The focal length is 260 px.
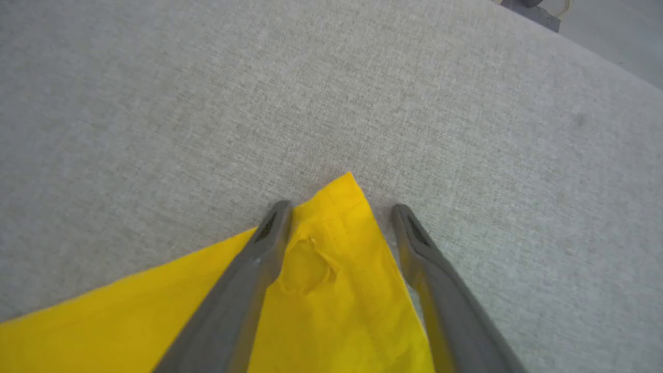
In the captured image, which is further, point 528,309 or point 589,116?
point 589,116

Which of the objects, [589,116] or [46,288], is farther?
[589,116]

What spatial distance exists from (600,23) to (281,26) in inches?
34.97

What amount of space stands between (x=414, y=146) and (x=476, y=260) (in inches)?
2.02

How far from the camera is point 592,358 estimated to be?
0.096m

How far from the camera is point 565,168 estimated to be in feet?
0.371

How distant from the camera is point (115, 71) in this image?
0.338 feet

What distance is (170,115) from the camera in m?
0.101

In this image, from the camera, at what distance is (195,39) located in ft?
0.358

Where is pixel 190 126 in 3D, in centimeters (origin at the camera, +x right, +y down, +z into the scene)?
(-5.6, -2.3, 10.1)

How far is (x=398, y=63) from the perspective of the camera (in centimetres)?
11.6

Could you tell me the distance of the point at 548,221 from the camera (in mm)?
106

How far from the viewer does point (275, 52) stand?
0.111 meters

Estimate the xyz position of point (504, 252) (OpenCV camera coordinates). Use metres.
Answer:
(0.070, 0.027, 0.101)

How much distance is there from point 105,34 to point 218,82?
56mm

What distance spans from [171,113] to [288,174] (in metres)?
0.054

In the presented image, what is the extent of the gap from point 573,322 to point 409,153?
95 mm

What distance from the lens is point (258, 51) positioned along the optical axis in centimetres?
11.0

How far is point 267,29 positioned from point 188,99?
4.7 centimetres

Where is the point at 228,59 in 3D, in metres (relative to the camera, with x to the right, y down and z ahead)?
(-0.044, -0.054, 0.108)

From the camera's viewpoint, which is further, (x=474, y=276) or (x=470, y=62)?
(x=470, y=62)
